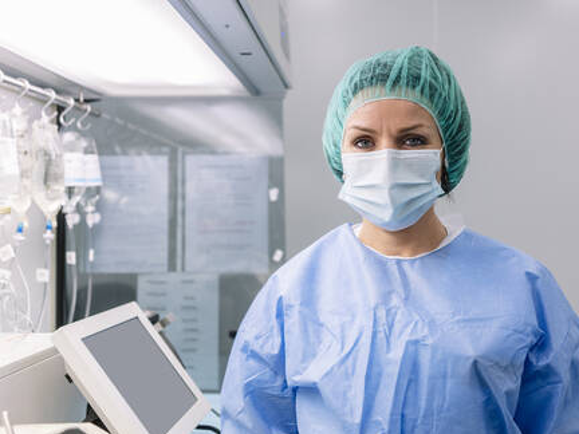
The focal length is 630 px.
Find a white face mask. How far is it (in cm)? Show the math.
Position in the image: (392, 185)
Opposite edges: (342, 188), (438, 184)
Size in the image = sqrt((438 - 342)**2 + (188 - 184)**2) = 96 px
Actual size ~ 13.3 cm
Depth = focal length * actual size / size in the image = 630 * 13.3 / 96 = 87.3 cm
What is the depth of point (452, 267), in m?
0.868
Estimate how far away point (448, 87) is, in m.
0.879
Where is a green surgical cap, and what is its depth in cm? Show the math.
Position in the image: (408, 86)
Opposite edges: (334, 91), (467, 110)
Size in the image = sqrt((467 - 334)**2 + (110 - 91)**2) = 134 px
Actual size ~ 18.6 cm
Depth = focal length * actual size / size in the image = 630 * 18.6 / 134 = 87.4 cm
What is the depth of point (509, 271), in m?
0.851
